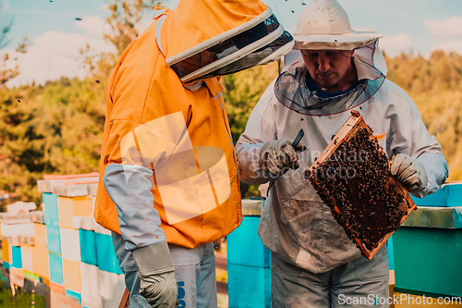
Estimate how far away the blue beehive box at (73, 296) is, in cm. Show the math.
Opposite edges: (65, 289), (81, 299)
Real size: about 27.8 cm
Size in pixels = sqrt((81 - 65)^2 + (299 - 289)^2) = 19 px
Focal length: about 360 px
Depth = focal length * real size / size in pixels = 360 * 27.8 / 19 = 526.7 cm
